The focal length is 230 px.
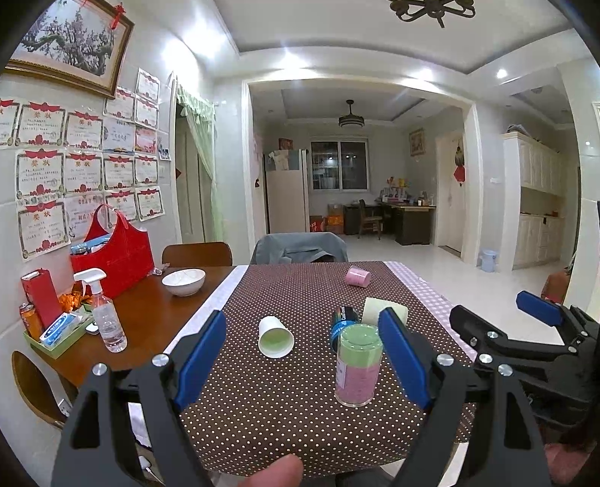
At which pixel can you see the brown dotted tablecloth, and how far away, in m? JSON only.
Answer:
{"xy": [261, 406], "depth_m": 0.310}

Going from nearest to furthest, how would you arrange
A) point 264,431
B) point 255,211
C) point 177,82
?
point 264,431 → point 177,82 → point 255,211

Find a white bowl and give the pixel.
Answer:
(184, 282)

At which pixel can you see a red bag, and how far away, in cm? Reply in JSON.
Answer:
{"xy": [117, 255], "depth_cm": 73.3}

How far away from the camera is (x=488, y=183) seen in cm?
237.3

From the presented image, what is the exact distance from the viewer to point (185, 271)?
84.5 cm

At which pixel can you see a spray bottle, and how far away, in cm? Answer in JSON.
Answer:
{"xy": [106, 316], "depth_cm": 39.7}

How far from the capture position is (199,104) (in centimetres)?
184.6

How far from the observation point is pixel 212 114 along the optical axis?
7.261ft

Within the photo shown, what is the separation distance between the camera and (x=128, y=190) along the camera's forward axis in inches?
40.69

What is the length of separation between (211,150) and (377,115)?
3653mm

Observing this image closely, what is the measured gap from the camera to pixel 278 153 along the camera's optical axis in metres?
3.891

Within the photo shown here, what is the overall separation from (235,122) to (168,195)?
4.545 feet

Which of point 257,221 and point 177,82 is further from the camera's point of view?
point 257,221

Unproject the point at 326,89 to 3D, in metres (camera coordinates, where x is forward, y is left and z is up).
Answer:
(3.114, -0.416, 2.453)

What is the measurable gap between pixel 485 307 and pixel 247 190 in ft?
9.155

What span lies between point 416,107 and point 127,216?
14.446ft

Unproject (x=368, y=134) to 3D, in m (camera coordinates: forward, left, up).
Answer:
(4.873, -1.592, 2.553)

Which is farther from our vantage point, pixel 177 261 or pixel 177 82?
pixel 177 82

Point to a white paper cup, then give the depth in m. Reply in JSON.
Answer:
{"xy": [275, 336], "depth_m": 0.453}

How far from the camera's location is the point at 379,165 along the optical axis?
5017mm

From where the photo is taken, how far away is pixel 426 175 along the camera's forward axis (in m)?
3.972

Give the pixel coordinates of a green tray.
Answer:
(57, 333)
